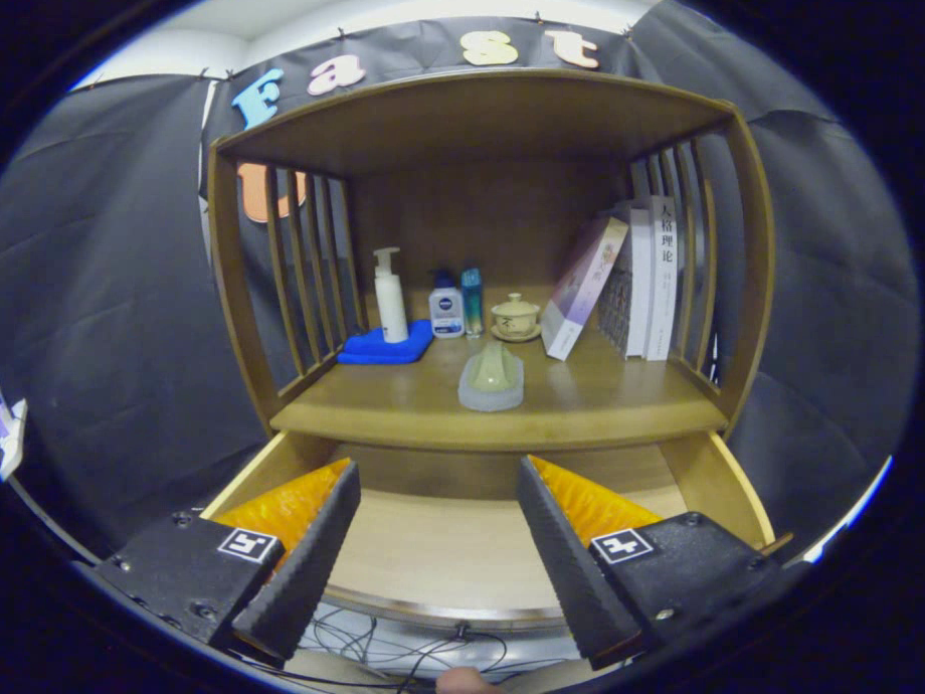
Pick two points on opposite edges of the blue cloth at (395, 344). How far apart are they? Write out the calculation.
True size ~ 16.3 cm
Edge pixels: (339, 357), (432, 337)
Size in pixels = sqrt((432 - 339)**2 + (357 - 337)**2) = 95 px
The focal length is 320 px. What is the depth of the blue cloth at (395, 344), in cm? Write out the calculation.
Depth = focal length * true size / size in pixels = 320 * 16.3 / 95 = 54.9 cm
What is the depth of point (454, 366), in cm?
46.8
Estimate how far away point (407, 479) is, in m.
0.380
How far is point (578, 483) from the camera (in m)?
0.111
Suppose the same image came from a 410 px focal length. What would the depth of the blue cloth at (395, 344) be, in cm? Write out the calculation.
Depth = focal length * true size / size in pixels = 410 * 16.3 / 95 = 70.3 cm
